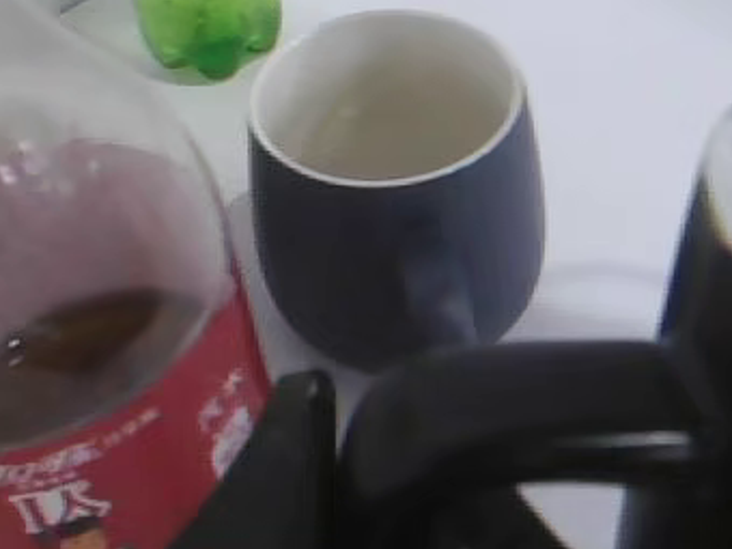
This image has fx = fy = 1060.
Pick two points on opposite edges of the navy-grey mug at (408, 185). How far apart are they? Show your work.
Actual size ≈ 8.2 cm
Endpoints: (253, 209), (541, 165)
Size in pixels = sqrt((541 - 253)^2 + (209 - 165)^2) = 291 px
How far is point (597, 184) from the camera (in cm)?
37.3
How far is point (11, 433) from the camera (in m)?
0.144
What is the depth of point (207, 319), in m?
0.157
